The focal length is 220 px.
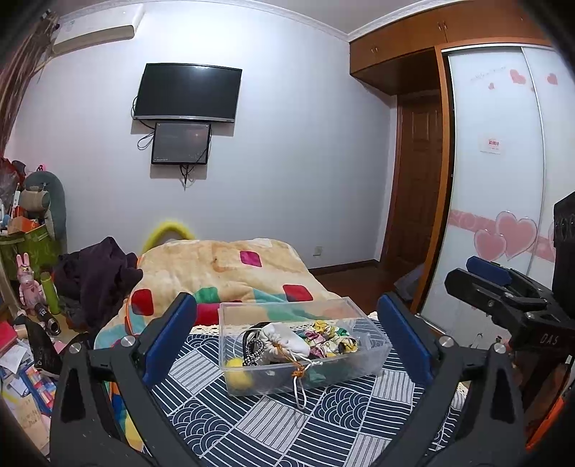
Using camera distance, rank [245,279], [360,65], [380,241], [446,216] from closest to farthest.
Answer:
[245,279] < [446,216] < [360,65] < [380,241]

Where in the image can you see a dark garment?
(97,273)

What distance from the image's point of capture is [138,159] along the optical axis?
1186 mm

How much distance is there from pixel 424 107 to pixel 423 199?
95.0 centimetres

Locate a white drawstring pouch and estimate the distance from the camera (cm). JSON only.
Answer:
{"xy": [284, 341], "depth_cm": 27.9}

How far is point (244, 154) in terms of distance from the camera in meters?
1.52

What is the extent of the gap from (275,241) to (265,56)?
148.0 cm

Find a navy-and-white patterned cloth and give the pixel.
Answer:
[252, 424]

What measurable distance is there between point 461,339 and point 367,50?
2.31 meters

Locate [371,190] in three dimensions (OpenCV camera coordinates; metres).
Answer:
(0.870, -0.436, 2.173)

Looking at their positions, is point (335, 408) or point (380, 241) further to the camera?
point (380, 241)

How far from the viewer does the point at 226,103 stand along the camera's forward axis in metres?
1.30

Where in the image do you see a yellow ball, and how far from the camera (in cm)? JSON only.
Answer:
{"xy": [239, 370], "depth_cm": 22.3}

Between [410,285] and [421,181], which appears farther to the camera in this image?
[421,181]

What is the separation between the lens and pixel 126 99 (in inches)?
39.63

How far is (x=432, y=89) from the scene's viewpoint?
1500 mm

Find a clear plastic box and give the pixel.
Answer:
(354, 372)

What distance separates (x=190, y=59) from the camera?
3.675 ft

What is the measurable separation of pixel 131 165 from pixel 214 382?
1486mm

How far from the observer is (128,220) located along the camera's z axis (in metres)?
1.26

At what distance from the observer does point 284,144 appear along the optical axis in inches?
64.34

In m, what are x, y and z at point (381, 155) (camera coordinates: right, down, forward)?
(0.998, -0.819, 2.120)
